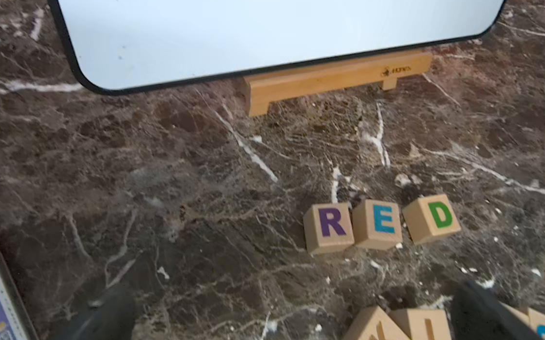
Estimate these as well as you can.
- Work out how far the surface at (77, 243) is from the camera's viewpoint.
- 24.8 cm
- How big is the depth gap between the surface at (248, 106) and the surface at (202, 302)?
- 5.6 cm
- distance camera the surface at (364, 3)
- 26.0 cm
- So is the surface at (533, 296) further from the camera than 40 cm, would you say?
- No
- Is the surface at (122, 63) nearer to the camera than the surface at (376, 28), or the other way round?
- The surface at (122, 63)
